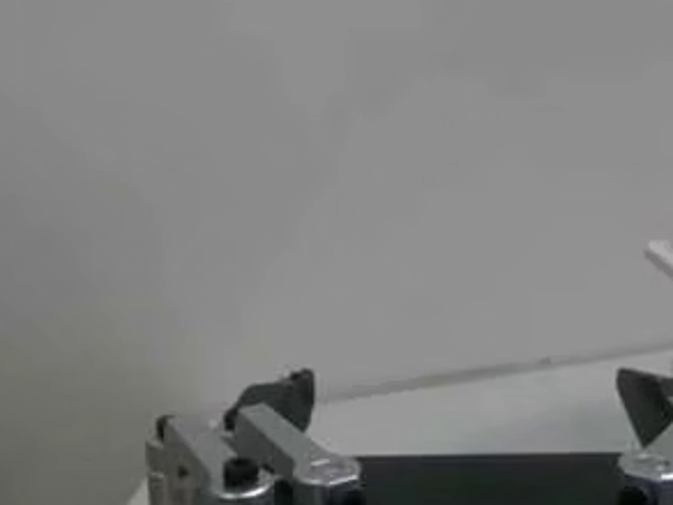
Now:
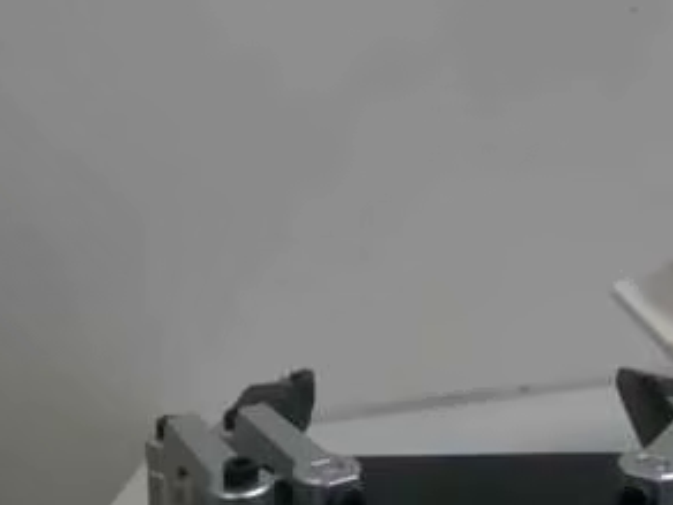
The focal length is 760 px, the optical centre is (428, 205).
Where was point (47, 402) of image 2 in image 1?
[75, 385]
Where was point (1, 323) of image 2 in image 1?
[28, 308]
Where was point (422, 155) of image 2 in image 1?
[441, 132]
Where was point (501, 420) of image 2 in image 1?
[524, 392]
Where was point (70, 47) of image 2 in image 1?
[90, 32]
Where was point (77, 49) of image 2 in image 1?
[97, 34]
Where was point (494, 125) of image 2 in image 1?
[512, 101]
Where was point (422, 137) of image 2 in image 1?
[441, 114]
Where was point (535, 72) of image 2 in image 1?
[552, 47]
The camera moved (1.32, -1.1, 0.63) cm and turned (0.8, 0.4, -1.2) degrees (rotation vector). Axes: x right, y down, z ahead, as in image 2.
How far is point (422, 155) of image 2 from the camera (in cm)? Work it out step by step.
In image 1: (441, 132)
Lens distortion: small
With the camera's turn undone = (441, 132) rotated by (-0.8, -0.4, 1.2) degrees = (437, 143)
Disparity in x = 437 − 422 = 15 px
Pixels from centre = 437 − 428 = 9 px
Depth = (focal length × move right − pixels from centre × move ahead) ÷ disparity = (760 × 1.32 − 9 × 0.63) ÷ 15 = (1003.2 − 5.67) ÷ 15 = 997.53 ÷ 15 = 66.5 cm
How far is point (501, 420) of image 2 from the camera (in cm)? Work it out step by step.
In image 1: (524, 392)
Lens distortion: small
With the camera's turn undone = (524, 392) rotated by (-0.8, -0.4, 1.2) degrees = (515, 405)
Disparity in y = 405 − 420 = -15 px
Pixels from centre = 405 − 205 = 200 px
Depth = (focal length × move down − pixels from centre × move ahead) ÷ disparity = (760 × (-1.1) − 200 × 0.63) ÷ (-15) = (-836 − 126) ÷ (-15) = -962 ÷ (-15) = 64.1 cm
